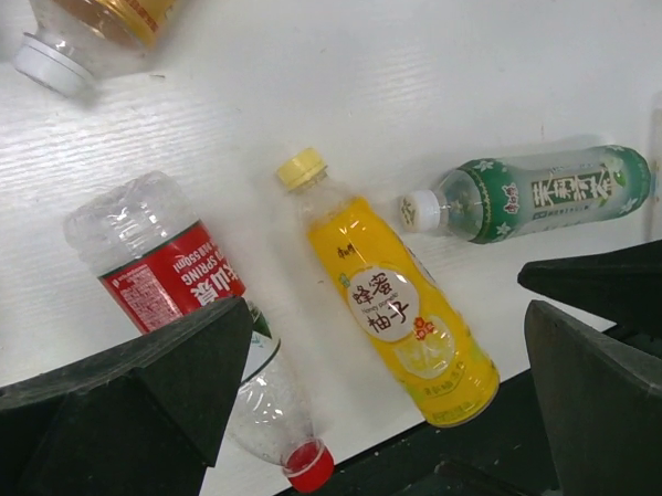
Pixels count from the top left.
(1) Is the bottle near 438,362 to the right of the white cap near 41,62 or to the left of it, in the image?
Solution: right
(2) With the bottle as the goal, is the required motion of the yellow cap near 305,166 to the left or to the right in the image?
Solution: right
(3) do the fingertips overshoot the yellow cap near 305,166 when the gripper goes 3 inches forward?
Solution: nope
